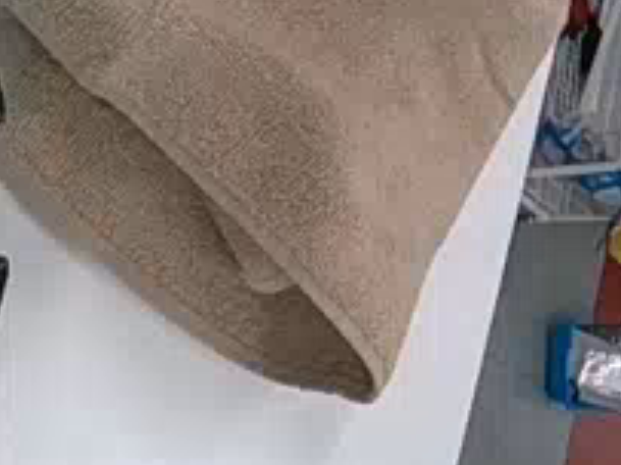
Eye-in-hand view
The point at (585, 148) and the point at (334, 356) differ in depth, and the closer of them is the point at (334, 356).
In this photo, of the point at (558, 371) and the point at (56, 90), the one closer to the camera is the point at (56, 90).
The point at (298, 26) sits 0.253m from the camera.
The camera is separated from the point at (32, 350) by 0.228m.
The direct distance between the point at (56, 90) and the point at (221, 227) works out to 0.081m.
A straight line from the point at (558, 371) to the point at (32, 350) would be 1.858m long.
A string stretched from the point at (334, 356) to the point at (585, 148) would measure 1.527m.
